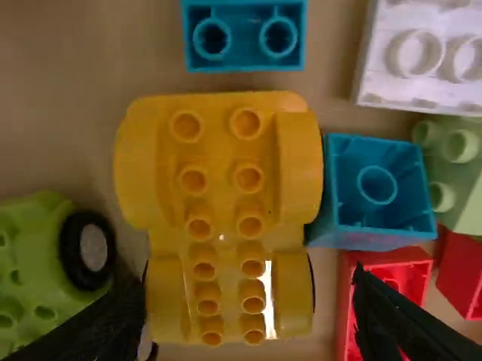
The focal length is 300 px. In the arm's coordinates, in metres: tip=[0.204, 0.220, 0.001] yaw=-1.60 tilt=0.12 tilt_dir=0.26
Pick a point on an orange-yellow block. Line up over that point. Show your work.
Orange-yellow block: at (218, 172)
Going straight down, the gripper lands at: (249, 285)
Error right in the image ≈ -0.009 m
Error up in the image ≈ 0.038 m
Image right, in the arm's axes = (cos(yaw), sin(yaw)) = (cos(-1.60), sin(-1.60)) = (-0.029, -1.000)
Image up, in the arm's axes = (-sin(yaw), cos(yaw)) = (1.000, -0.029)
Move = error right * image right + error up * image up = -0.009 * (-0.029, -1.000) + 0.038 * (1.000, -0.029) = (0.038, 0.008) m
Goal = tip + move = (0.204, 0.220) + (0.038, 0.008) = (0.242, 0.228) m
Distance to move = sqrt(0.038^2 + 0.008^2) = 0.039 m
Lined up to begin with (within 0.02 m)? 0.039 >= 0.02, so no
